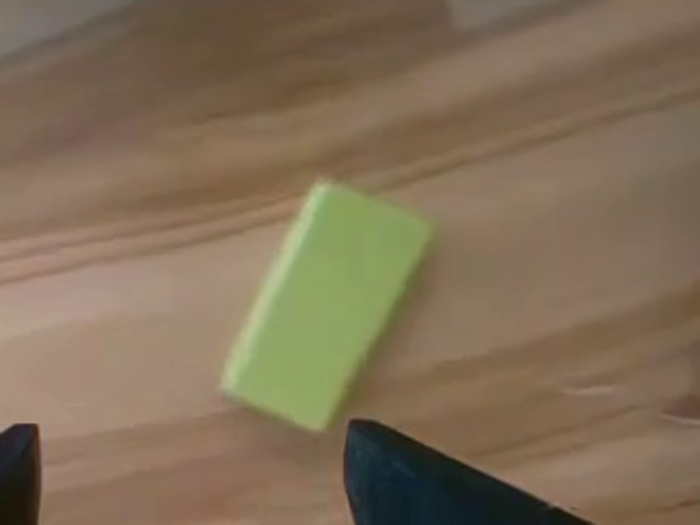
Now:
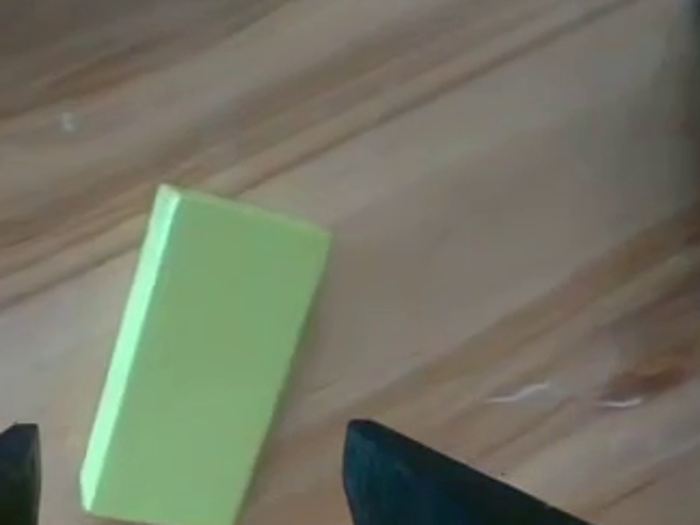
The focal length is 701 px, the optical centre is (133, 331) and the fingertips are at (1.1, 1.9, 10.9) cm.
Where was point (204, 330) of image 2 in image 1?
[328, 285]
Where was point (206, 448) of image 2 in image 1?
[316, 368]
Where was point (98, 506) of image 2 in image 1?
[236, 391]
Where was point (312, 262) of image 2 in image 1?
[412, 251]
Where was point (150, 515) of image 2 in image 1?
[266, 408]
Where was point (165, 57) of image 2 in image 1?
[340, 88]
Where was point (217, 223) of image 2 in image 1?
[350, 212]
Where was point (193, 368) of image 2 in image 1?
[316, 310]
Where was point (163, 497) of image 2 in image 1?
[278, 397]
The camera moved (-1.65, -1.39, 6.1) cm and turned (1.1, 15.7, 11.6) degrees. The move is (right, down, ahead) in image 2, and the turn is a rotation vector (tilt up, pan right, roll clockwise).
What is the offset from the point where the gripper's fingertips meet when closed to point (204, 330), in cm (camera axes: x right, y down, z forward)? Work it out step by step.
Match in image 1: (328, 285)
Lens distortion: small
Without the rotation = (328, 285) rotated by (-1.1, -15.7, -11.6) degrees = (121, 282)
Shift in x = 121 − 204 = -83 px
Pixels from centre = 121 − 133 = -12 px
Depth = (focal length × move right − pixels from centre × move ahead) / shift = (701 × (-1.65) − (-12) × 6.1) / (-83) = (-1156.65 − (-73.2)) / (-83) = -1083.45 / (-83) = 13.1 cm
Right of the camera = (x − centre x) × depth / focal length = (204 − 133) × 13.1 / 701 = 1.3 cm
Down from the camera = (y − centre y) × depth / focal length = (330 − 331) × 13.1 / 701 = 0.0 cm
Offset = (right, down, depth) − fingertips = (1.3, 0.0, 13.1) − (1.1, 1.9, 10.9) = (0.2, -1.9, 2.2) cm
Would the fingertips close on that exact spot? no
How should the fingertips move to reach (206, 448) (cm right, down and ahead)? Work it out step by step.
Match in image 1: (316, 368)
Lens distortion: small
Without the rotation = (316, 368) rotated by (-1.1, -15.7, -11.6) degrees = (126, 363)
Shift in y = 363 − 448 = -85 px
Pixels from centre = 363 − 331 = 32 px
Depth = (focal length × move down − pixels from centre × move ahead) / shift = (701 × (-1.39) − 32 × 6.1) / (-85) = (-974.39 − 195.2) / (-85) = -1169.59 / (-85) = 13.8 cm
Right of the camera = (x − centre x) × depth / focal length = (206 − 133) × 13.8 / 701 = 1.4 cm
Down from the camera = (y − centre y) × depth / focal length = (448 − 331) × 13.8 / 701 = 2.3 cm
Offset = (right, down, depth) − fingertips = (1.4, 2.3, 13.8) − (1.1, 1.9, 10.9) = (0.3, 0.4, 2.9) cm
Would the fingertips close on that exact spot? no
